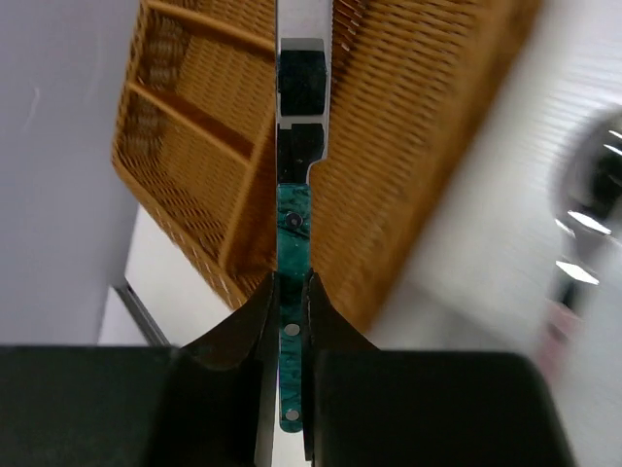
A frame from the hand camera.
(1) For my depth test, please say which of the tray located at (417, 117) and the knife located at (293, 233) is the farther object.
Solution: The tray.
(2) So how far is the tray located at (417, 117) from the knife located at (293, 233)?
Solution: 16.3 centimeters.
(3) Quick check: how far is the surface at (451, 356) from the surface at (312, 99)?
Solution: 9.0 centimeters.
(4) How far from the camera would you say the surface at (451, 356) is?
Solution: 3.4 centimeters.
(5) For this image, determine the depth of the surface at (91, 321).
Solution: 64.0 centimeters.
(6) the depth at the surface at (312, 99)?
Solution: 10.7 centimeters.
